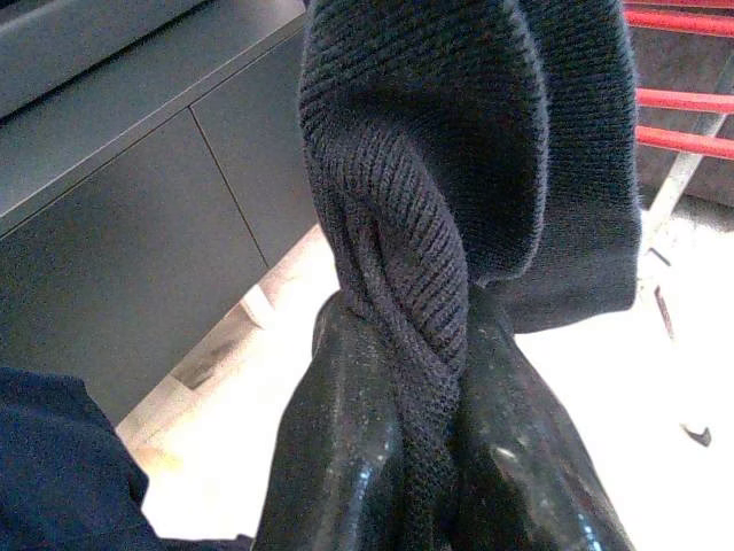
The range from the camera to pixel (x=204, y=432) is 84.7 cm.
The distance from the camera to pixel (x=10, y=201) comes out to 45.4 cm.
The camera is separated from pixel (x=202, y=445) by 83.2 cm.
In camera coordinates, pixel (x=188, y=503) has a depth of 77.8 cm.
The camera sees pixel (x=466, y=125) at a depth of 7.1 cm.
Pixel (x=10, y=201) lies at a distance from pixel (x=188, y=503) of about 56.5 cm.
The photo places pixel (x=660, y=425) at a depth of 76.7 cm.
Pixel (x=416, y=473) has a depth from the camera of 6.0 cm.
